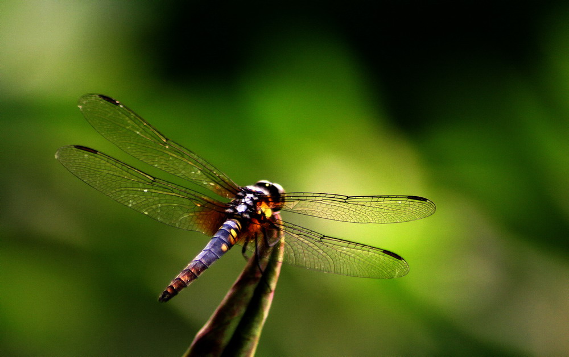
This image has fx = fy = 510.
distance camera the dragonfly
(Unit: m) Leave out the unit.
0.076

